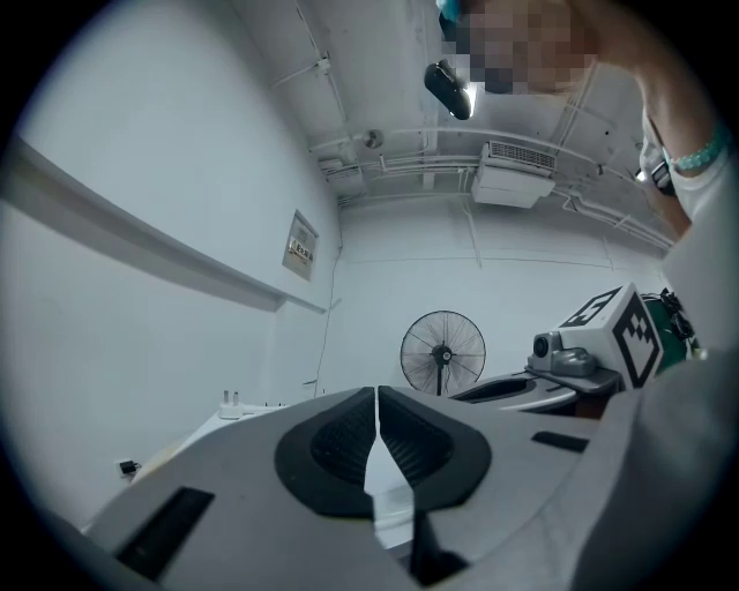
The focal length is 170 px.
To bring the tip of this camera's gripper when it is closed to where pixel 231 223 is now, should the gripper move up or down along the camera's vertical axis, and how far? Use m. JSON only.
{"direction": "up", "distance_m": 0.486}

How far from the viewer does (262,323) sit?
122.5 centimetres

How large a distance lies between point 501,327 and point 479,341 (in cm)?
50.3

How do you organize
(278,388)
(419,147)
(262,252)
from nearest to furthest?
(262,252)
(278,388)
(419,147)

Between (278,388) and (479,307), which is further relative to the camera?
(479,307)

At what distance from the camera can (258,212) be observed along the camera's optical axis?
983 millimetres

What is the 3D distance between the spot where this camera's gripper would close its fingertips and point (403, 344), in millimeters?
1491

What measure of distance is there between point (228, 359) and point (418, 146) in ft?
8.68

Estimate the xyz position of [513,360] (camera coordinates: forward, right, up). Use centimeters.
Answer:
(150.0, 150.5, -66.1)

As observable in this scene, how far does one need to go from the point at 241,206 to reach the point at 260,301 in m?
0.69

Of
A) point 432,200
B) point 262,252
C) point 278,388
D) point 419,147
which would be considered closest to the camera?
point 262,252

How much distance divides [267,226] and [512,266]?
2.52m

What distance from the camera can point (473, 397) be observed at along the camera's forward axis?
0.13 meters

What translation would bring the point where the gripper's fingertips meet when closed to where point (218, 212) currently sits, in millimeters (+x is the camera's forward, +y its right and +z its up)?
(594, -832, 517)

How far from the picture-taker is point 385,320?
6.144ft

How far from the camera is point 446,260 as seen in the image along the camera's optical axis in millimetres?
1931

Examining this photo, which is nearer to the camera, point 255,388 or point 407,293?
point 255,388

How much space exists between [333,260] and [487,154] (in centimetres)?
211.9

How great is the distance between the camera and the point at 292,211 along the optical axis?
134.6 centimetres

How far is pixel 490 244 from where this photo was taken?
186.7 centimetres

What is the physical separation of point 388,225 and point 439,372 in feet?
6.01

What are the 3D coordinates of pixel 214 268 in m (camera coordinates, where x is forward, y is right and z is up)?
(0.816, -0.929, 0.180)

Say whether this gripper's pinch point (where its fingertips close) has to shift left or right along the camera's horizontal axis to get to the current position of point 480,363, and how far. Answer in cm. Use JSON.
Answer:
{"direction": "right", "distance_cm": 96.4}

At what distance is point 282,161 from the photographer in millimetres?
1118

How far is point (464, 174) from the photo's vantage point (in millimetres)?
1781

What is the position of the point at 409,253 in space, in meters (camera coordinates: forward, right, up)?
(2.040, 0.453, 0.548)

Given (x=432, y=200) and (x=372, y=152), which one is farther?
(x=432, y=200)
